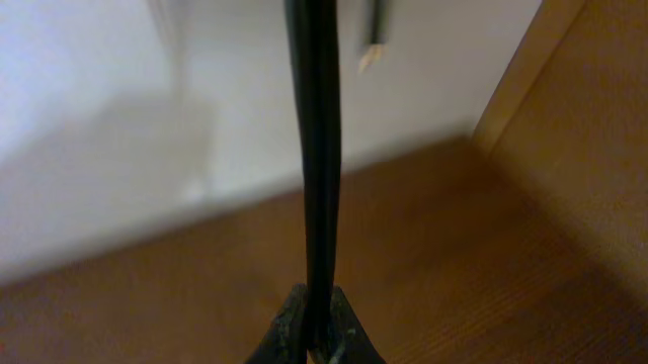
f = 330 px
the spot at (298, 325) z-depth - 68 mm.
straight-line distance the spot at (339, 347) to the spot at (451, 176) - 345 mm.
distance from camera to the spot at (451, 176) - 372 mm.
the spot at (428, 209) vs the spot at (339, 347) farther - The spot at (428, 209).
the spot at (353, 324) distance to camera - 69 mm.
